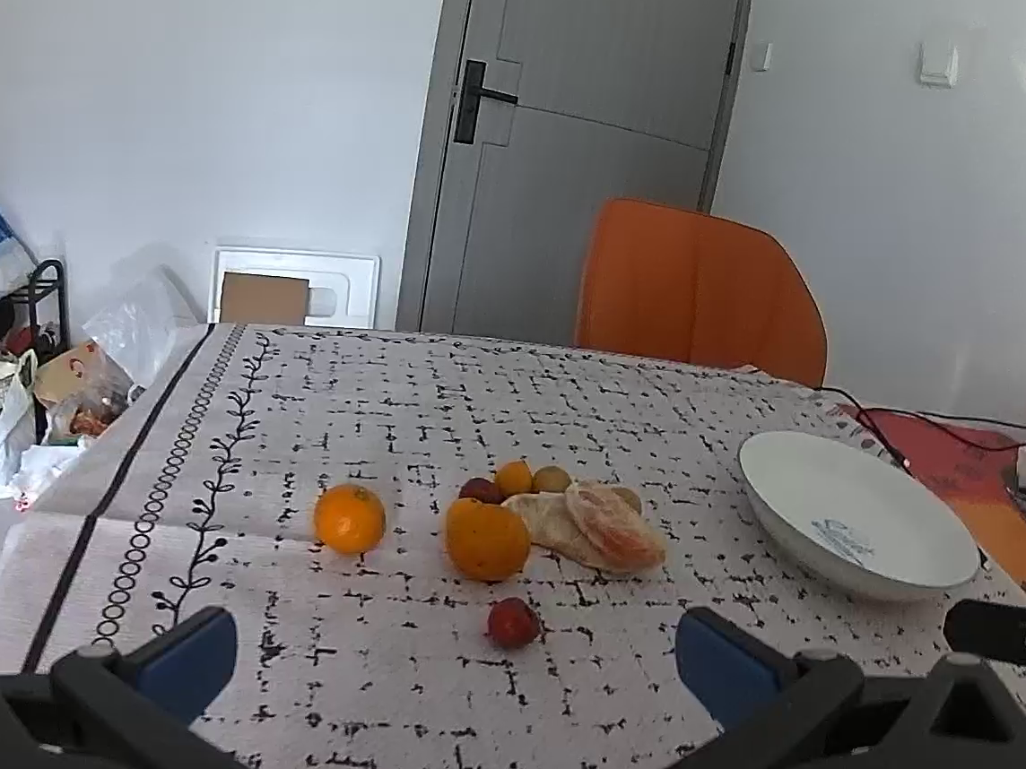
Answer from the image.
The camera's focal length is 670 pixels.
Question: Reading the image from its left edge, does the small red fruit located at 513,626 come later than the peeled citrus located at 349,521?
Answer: yes

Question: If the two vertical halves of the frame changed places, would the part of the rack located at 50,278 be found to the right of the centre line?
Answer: yes

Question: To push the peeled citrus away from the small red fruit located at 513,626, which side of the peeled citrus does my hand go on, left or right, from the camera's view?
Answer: right

